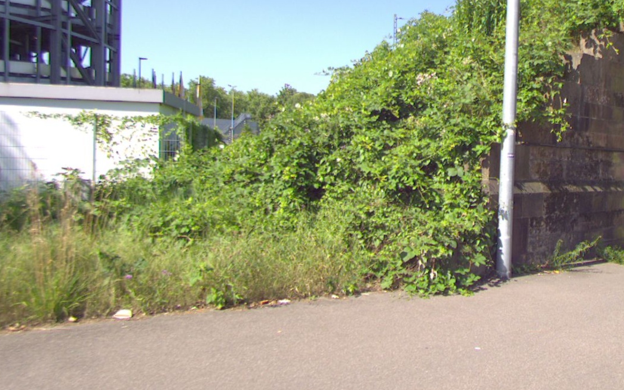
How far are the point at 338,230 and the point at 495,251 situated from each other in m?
1.82

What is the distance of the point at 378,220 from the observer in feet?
21.8

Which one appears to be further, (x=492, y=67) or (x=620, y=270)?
(x=492, y=67)

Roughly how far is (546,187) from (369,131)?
2.47 m

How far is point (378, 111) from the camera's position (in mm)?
8785

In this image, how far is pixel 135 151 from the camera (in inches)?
489

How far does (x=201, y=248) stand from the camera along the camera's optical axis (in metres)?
5.63

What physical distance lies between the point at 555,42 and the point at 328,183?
354 centimetres

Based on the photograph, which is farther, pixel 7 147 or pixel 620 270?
pixel 7 147

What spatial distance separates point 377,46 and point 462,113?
6.22m

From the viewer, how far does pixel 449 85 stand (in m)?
8.11

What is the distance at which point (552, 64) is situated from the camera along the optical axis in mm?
7003

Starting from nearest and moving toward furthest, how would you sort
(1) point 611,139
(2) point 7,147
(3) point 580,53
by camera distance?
(3) point 580,53 → (1) point 611,139 → (2) point 7,147

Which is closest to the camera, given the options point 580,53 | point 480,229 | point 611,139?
point 480,229

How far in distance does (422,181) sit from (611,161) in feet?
11.6

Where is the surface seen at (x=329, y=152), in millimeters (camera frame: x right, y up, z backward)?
(269, 575, -8350)

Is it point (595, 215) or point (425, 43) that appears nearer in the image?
point (595, 215)

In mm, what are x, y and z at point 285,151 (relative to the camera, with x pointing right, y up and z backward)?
(-326, 538, -7810)

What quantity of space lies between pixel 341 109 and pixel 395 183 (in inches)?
93.6

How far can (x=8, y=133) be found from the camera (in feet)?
40.5

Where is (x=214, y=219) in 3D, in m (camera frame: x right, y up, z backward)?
(-1.09, -0.27, -7.08)

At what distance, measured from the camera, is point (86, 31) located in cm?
4180

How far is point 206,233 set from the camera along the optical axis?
23.1 feet
